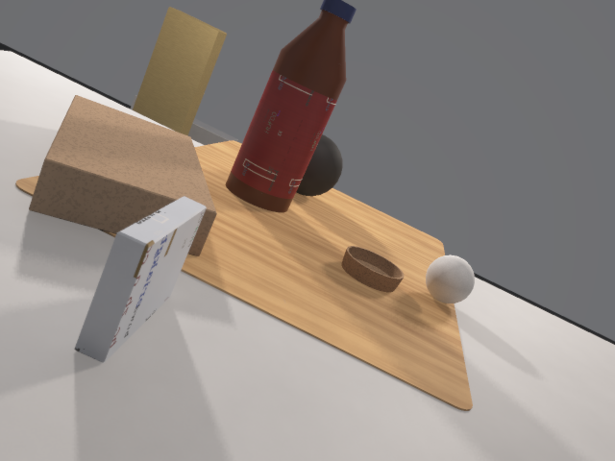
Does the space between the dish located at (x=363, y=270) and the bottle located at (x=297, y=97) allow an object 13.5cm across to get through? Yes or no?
no

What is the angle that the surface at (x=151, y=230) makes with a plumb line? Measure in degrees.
90

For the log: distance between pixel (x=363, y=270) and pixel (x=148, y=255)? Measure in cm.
25.1

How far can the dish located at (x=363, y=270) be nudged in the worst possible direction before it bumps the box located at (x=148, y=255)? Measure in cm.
18.6

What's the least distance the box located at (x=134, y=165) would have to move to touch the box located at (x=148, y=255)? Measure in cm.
5.5

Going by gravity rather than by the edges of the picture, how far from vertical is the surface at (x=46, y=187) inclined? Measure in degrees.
0

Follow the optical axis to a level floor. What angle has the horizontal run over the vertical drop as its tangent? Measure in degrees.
74

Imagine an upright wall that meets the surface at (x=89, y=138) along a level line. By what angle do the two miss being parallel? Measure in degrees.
90

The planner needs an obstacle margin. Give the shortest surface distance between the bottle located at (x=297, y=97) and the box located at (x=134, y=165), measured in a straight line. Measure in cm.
4.6

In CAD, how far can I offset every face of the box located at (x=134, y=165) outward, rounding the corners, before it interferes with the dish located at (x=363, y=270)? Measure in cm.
12.9

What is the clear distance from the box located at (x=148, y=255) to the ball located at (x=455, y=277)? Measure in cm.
25.4

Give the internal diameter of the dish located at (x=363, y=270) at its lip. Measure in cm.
5.0

